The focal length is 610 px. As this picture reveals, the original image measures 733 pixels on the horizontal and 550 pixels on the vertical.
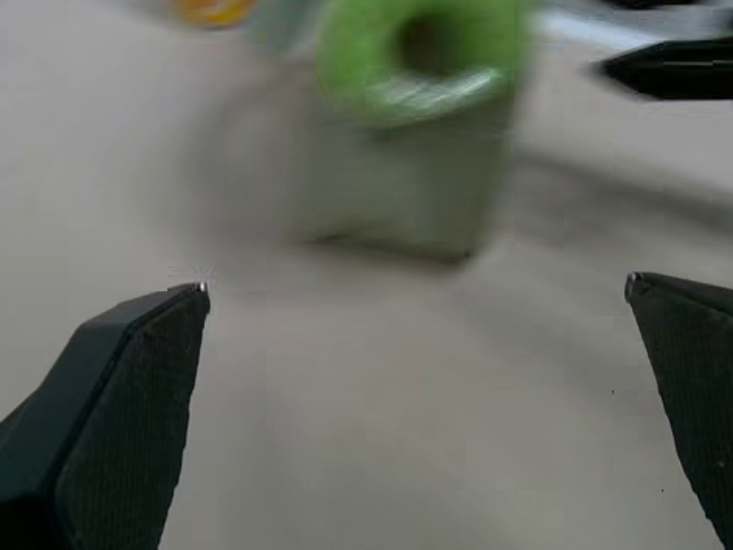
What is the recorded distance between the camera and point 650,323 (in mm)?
95

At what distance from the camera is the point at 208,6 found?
49.7cm

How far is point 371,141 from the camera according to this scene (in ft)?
0.849

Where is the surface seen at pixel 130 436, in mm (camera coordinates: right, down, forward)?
(-27, 18, 70)

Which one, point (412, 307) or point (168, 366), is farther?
point (412, 307)

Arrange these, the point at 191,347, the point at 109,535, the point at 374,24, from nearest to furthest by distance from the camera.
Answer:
the point at 109,535, the point at 191,347, the point at 374,24

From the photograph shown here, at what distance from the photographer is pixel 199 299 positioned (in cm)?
9.9

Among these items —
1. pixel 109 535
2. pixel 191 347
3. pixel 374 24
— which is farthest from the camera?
pixel 374 24

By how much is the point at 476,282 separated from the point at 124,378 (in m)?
0.239

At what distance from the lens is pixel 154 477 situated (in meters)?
0.076

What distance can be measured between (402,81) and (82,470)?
0.201m

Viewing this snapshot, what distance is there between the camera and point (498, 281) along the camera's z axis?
29.7cm

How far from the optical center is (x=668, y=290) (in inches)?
3.56

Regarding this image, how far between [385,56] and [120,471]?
197 mm

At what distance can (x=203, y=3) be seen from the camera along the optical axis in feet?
1.624

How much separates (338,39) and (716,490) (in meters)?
0.193

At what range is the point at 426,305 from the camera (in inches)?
10.96

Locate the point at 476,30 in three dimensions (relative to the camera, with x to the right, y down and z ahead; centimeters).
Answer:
(4.2, -9.4, 23.3)

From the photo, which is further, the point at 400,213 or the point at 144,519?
the point at 400,213

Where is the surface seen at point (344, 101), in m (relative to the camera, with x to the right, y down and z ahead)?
(-0.008, -0.065, 0.228)

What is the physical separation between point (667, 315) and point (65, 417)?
0.265 ft
